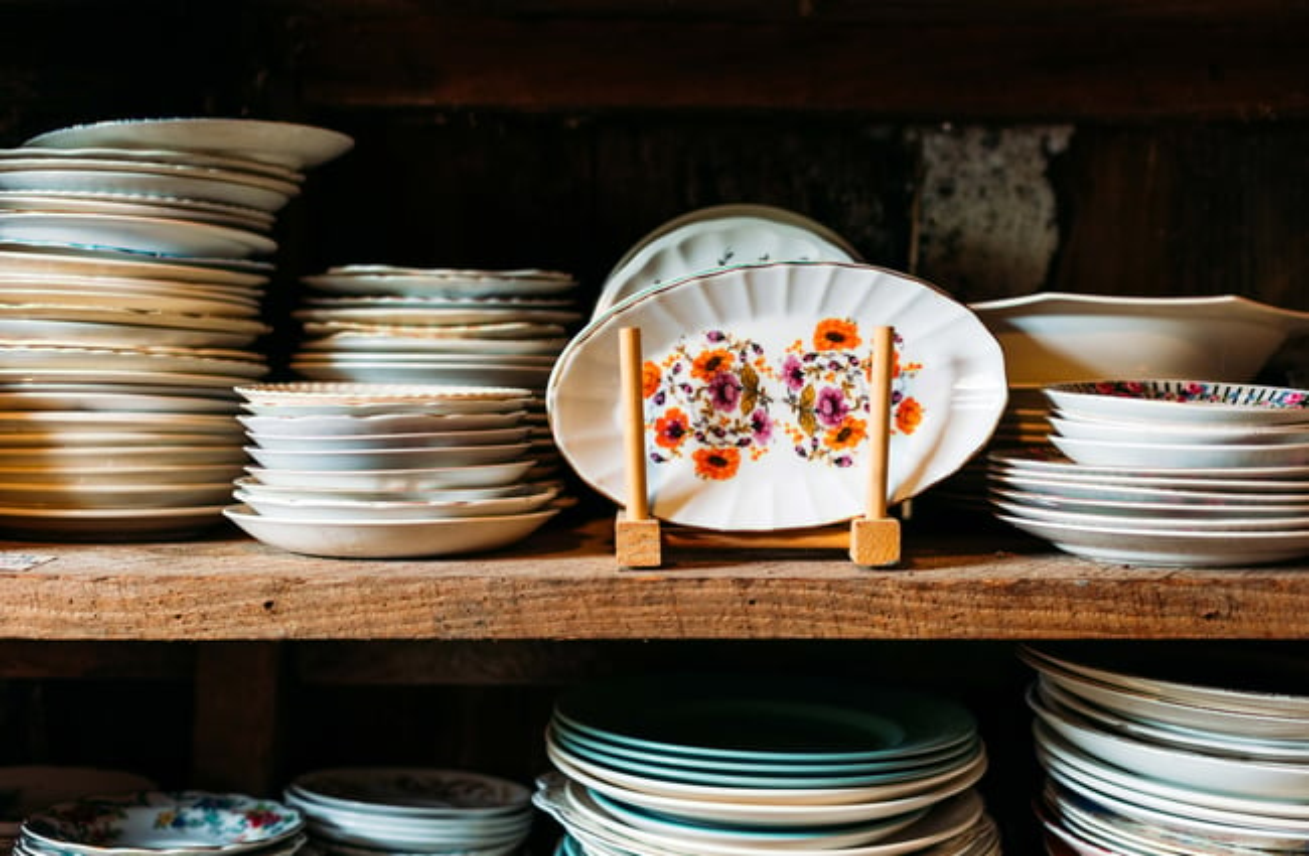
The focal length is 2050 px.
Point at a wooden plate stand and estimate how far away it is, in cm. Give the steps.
Location: (647, 528)
Edge pixels: (625, 468), (887, 472)
Size in the image = sqrt((887 - 625)**2 + (472 - 468)**2) = 262 px
Actual size ~ 13.3 cm
Depth = focal length * actual size / size in the image = 2050 * 13.3 / 262 = 104.1 cm
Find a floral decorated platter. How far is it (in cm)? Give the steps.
Location: (780, 391)
Edge pixels: (550, 411), (1001, 371)
Size in the image = sqrt((1001 - 550)**2 + (411 - 371)**2) = 453 px
Actual size ~ 24.0 cm
Depth = focal length * actual size / size in the image = 2050 * 24.0 / 453 = 108.6 cm
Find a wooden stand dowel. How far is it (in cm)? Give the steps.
Location: (633, 446)
Edge pixels: (629, 327), (639, 566)
Size in the image = sqrt((639 - 629)**2 + (566 - 327)**2) = 239 px
Actual size ~ 12.1 cm
Depth = focal length * actual size / size in the image = 2050 * 12.1 / 239 = 103.8 cm
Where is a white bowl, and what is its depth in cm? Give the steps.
Location: (389, 534)
Edge pixels: (228, 518), (554, 514)
Size in the image = sqrt((554 - 228)**2 + (518 - 514)**2) = 326 px
Actual size ~ 16.7 cm
Depth = focal length * actual size / size in the image = 2050 * 16.7 / 326 = 105.0 cm
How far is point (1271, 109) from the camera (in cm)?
127.8
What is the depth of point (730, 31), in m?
1.27
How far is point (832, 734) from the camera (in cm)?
119.4
